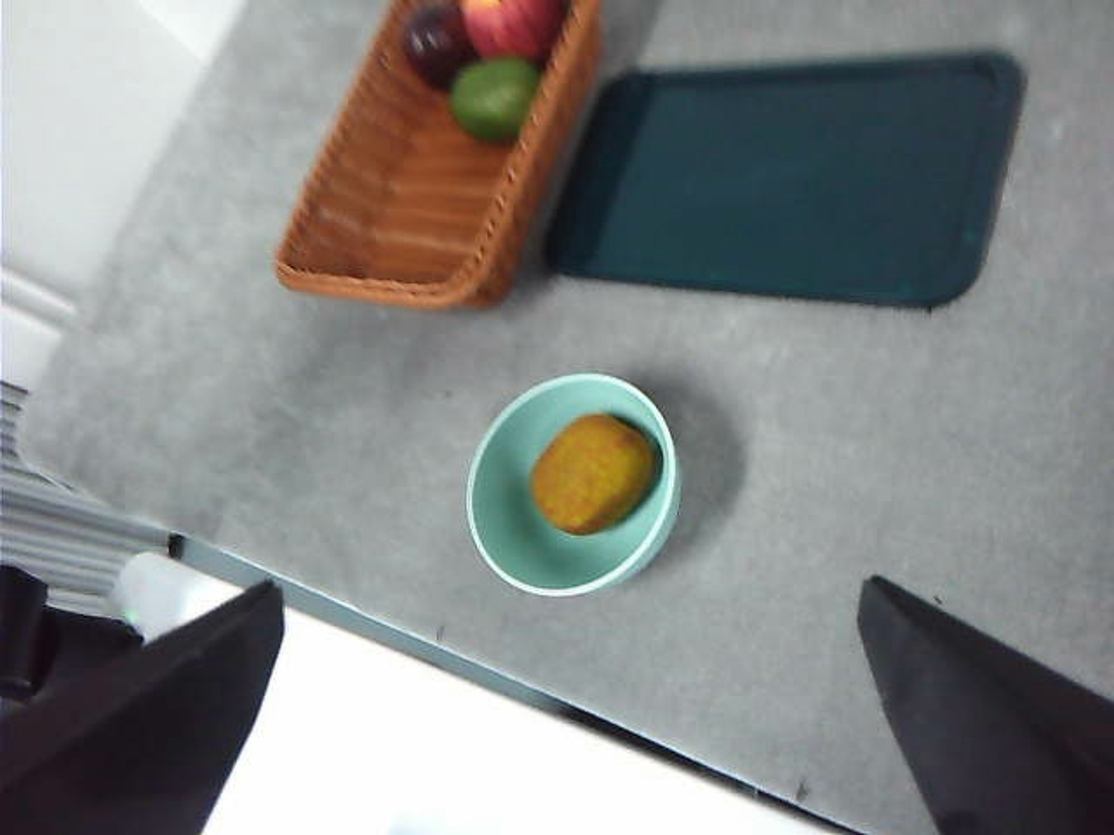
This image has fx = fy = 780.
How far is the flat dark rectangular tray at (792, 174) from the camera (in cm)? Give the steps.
Physical size ≈ 27.1 cm
Edges: (578, 147), (1001, 184)
Size in the image = √((1001 − 578)² + (184 − 147)²) = 425 px
Depth = focal length × physical size / size in the image = 780 × 27.1 / 425 = 49.7 cm
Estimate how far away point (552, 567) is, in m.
0.425
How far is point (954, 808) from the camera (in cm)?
9.8
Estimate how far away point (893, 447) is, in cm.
39.7
